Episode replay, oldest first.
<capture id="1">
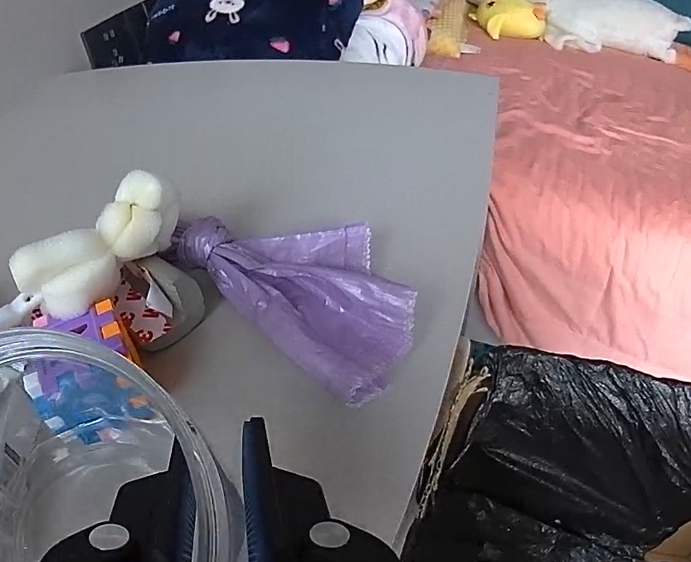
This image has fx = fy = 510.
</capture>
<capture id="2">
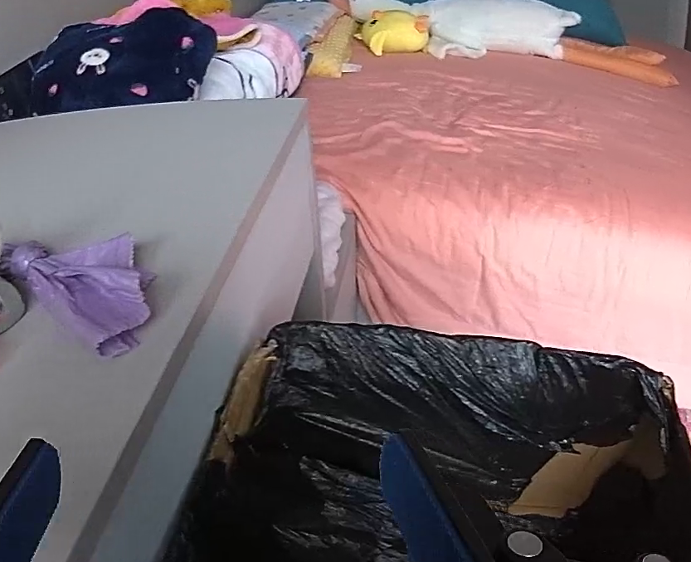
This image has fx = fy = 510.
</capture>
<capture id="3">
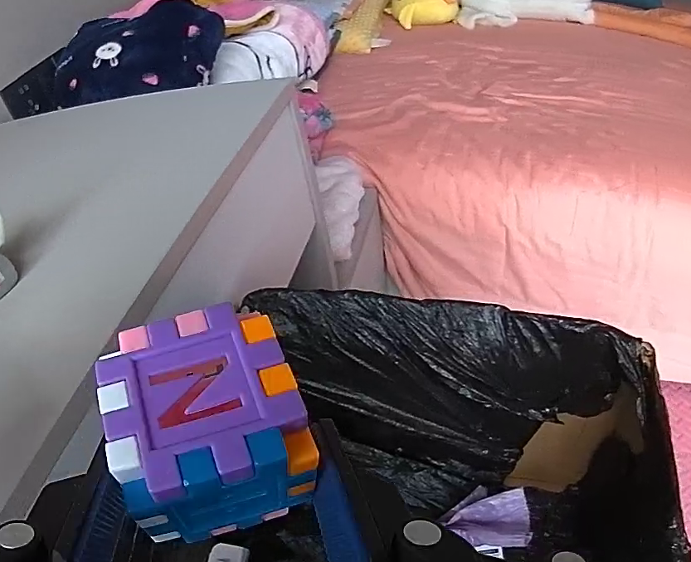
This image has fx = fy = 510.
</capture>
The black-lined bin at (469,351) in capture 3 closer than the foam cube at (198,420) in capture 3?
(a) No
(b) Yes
(a)

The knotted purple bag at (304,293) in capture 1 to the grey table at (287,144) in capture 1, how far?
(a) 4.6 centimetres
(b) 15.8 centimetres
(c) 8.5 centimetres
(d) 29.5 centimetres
(b)

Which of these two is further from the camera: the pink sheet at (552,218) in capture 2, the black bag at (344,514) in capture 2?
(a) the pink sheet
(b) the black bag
(a)

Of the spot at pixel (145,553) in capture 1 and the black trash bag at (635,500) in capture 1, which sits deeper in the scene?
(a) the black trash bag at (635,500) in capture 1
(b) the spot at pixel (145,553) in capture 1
(a)

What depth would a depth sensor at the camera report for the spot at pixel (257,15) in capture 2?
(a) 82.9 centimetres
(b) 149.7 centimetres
(b)

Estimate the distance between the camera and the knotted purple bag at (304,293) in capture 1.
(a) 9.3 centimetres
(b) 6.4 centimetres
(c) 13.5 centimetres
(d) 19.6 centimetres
(d)

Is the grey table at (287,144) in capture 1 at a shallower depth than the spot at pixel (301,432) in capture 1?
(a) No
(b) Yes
(a)

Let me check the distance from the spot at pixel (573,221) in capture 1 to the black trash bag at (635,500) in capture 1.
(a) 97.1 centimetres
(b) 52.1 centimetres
(b)

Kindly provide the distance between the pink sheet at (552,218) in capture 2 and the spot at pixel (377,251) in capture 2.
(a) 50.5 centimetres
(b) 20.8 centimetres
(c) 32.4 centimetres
(c)

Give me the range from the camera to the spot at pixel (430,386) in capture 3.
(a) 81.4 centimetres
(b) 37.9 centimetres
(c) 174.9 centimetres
(b)

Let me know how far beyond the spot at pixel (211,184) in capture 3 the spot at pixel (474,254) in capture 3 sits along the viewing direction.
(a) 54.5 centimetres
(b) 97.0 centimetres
(a)

